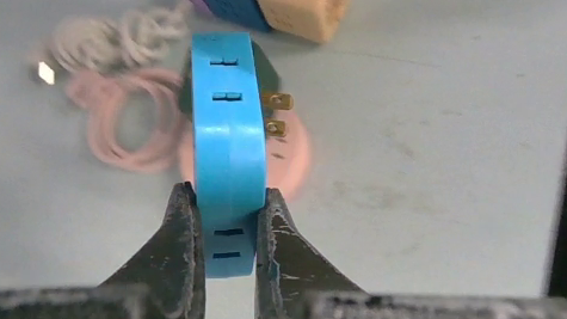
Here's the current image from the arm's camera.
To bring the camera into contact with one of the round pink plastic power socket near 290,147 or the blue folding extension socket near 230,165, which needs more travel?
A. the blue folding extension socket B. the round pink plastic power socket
B
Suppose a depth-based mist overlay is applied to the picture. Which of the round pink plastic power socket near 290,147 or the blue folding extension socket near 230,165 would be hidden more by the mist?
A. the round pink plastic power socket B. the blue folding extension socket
A
